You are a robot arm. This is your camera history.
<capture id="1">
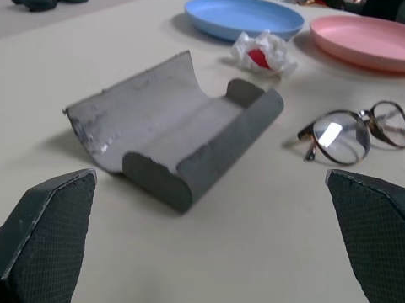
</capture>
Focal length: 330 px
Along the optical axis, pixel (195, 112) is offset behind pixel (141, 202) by 4 in.
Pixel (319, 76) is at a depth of 17 in.
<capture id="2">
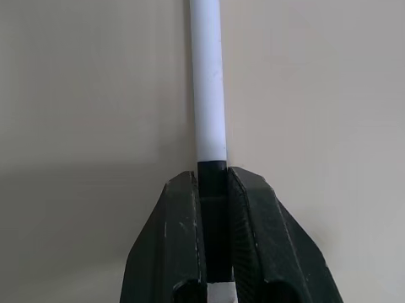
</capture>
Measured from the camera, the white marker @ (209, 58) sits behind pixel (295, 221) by 1 in.
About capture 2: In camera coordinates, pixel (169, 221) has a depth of 3 in.
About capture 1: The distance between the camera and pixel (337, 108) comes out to 14 in.
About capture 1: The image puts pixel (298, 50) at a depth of 19 in.
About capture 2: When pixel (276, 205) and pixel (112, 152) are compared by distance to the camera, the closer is pixel (276, 205).
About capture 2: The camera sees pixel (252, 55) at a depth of 4 in.
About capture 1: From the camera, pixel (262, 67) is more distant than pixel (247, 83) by 3 in.
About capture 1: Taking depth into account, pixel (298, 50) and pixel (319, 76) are 4 in apart.
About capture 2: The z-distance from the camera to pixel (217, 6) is 4 in.
